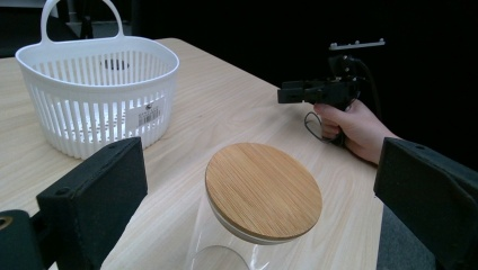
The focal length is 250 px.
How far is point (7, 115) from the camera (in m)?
0.297
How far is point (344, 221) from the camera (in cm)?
29.9
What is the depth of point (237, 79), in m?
0.563
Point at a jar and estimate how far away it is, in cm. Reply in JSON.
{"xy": [259, 210], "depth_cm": 12.3}
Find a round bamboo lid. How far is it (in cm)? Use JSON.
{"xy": [264, 195], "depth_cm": 13.2}
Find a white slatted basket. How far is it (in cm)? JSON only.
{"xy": [90, 69], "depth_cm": 30.3}
